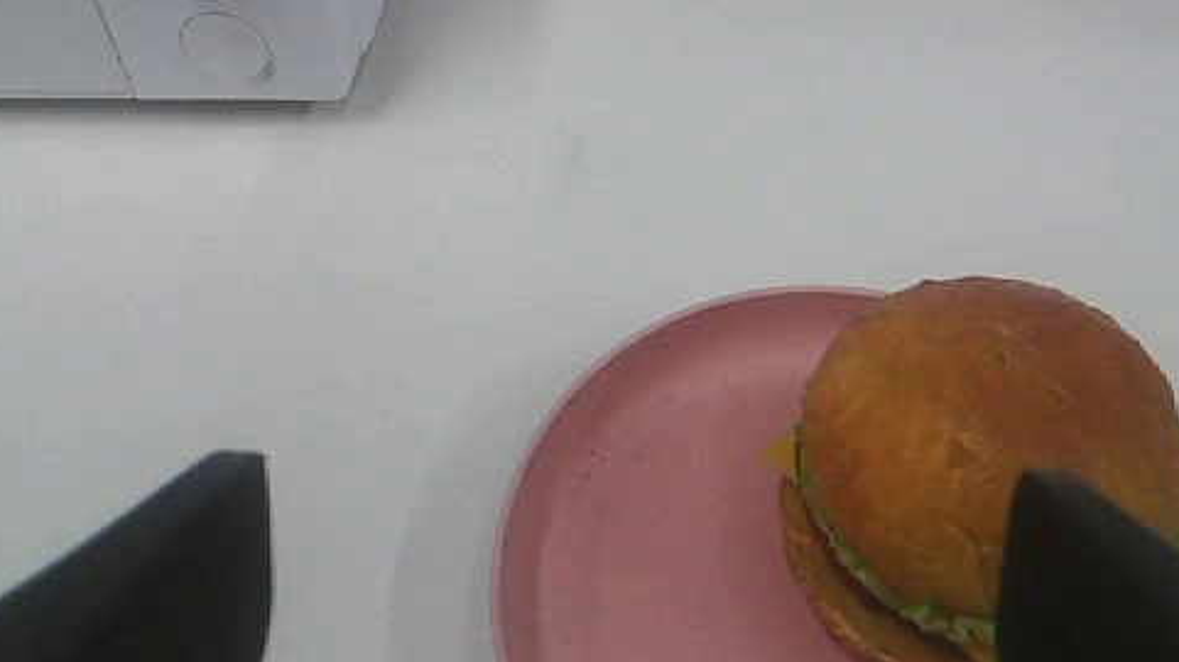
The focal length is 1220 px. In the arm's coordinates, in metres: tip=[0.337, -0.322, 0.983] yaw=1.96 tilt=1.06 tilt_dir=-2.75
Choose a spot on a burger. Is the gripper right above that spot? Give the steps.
Burger: at (986, 479)
Where the gripper would land: below the image
Gap right in the image ≈ 0.083 m
Gap up in the image ≈ 0.087 m
Image right, in the arm's axes = (cos(yaw), sin(yaw)) = (cos(1.96), sin(1.96)) = (-0.379, 0.925)
Image up, in the arm's axes = (-sin(yaw), cos(yaw)) = (-0.925, -0.379)
Move = gap right × image right + gap up × image up = 0.083 × (-0.379, 0.925) + 0.087 × (-0.925, -0.379) = (-0.112, 0.044) m
Goal = tip + move = (0.337, -0.322) + (-0.112, 0.044) = (0.225, -0.278) m
Distance to move = √((-0.112)² + 0.044²) = 0.120 m
Lined up (within 0.02 m)? 0.120 ≥ 0.02, so no
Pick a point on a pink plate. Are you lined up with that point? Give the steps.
Pink plate: at (675, 643)
Where the gripper would land: below the image
Gap right in the image ≈ 0.011 m
Gap up in the image ≈ 0.083 m
Image right, in the arm's axes = (cos(yaw), sin(yaw)) = (cos(1.96), sin(1.96)) = (-0.379, 0.925)
Image up, in the arm's axes = (-sin(yaw), cos(yaw)) = (-0.925, -0.379)
Move = gap right × image right + gap up × image up = 0.011 × (-0.379, 0.925) + 0.083 × (-0.925, -0.379) = (-0.081, -0.021) m
Goal = tip + move = (0.337, -0.322) + (-0.081, -0.021) = (0.256, -0.343) m
Distance to move = √((-0.081)² + (-0.021)²) = 0.084 m
Lined up (within 0.02 m)? 0.084 ≥ 0.02, so no
